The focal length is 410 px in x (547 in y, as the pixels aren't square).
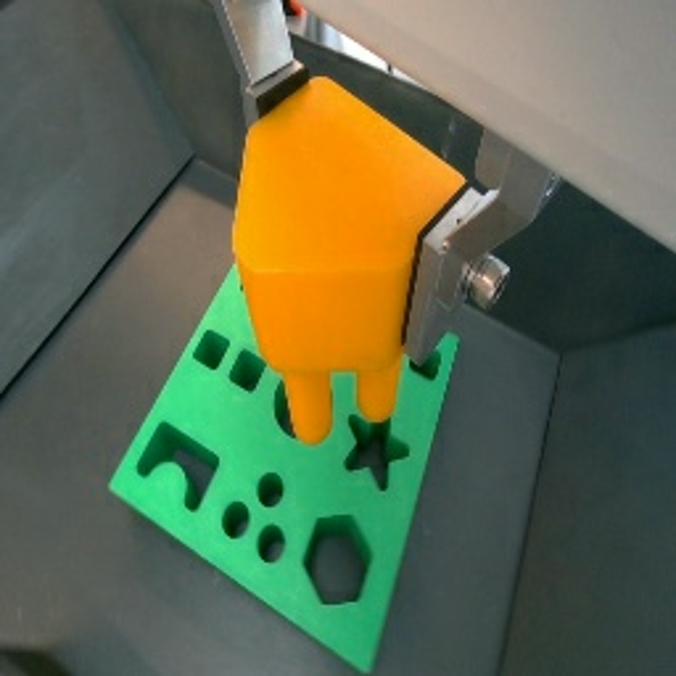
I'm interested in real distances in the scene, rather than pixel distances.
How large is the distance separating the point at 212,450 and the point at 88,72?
1.246 ft

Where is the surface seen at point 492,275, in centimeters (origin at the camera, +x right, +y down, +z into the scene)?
(4.3, -1.2, 10.9)

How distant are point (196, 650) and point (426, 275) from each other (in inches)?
12.81

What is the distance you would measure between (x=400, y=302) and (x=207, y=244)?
1.372 feet

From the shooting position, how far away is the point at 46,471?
1.263ft

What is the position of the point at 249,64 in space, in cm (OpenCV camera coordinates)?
(-2.8, -7.0, 14.0)

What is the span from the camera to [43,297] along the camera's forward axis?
1.427 ft

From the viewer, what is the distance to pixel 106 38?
1.619 feet

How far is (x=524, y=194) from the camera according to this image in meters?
0.094

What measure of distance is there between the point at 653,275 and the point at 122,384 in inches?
19.98

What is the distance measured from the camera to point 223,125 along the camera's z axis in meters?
0.512

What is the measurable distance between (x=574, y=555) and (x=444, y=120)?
0.306 metres

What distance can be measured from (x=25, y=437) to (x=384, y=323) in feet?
1.380

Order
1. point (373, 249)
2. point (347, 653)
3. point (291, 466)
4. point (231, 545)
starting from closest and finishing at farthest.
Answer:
point (373, 249), point (347, 653), point (231, 545), point (291, 466)

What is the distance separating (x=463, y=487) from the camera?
38.8cm

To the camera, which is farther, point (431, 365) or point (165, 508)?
point (431, 365)

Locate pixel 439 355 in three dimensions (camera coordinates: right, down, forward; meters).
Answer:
(0.103, 0.012, 0.387)

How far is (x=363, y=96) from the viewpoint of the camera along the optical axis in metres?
0.416

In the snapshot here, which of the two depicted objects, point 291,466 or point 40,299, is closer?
point 291,466

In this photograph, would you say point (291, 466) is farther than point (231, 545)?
Yes

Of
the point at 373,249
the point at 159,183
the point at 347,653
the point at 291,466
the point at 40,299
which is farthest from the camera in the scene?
the point at 159,183

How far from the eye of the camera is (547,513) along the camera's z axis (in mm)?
363

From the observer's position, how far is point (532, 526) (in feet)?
1.206
